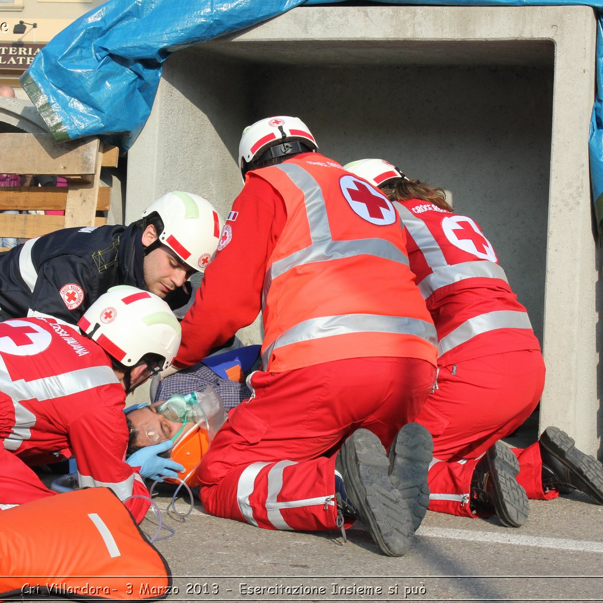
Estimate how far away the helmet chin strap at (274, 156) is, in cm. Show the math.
Endpoints: (241, 173), (314, 146)
Physical size ≈ 37.2 cm
Size in pixels = √((314 − 241)² + (173 − 146)²) = 78 px
Focal length ≈ 840 px
Depth = focal length × physical size / size in pixels = 840 × 37.2 / 78 = 400.6 cm
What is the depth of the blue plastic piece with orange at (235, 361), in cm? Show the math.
Endpoints: (201, 362), (261, 346)
Physical size ≈ 32.2 cm
Size in pixels = √((261 − 201)² + (362 − 346)²) = 62 px
Depth = focal length × physical size / size in pixels = 840 × 32.2 / 62 = 436.3 cm
